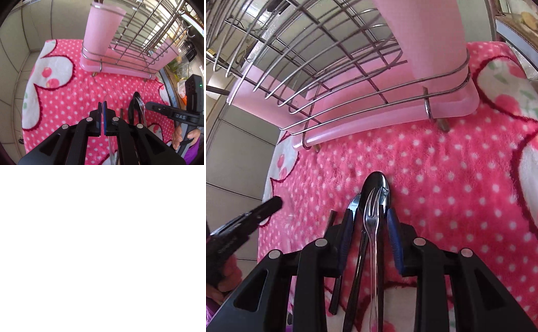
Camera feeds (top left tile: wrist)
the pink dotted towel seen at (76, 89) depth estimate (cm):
18
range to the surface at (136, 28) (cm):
68
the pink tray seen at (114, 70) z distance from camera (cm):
19
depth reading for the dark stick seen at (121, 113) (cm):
18
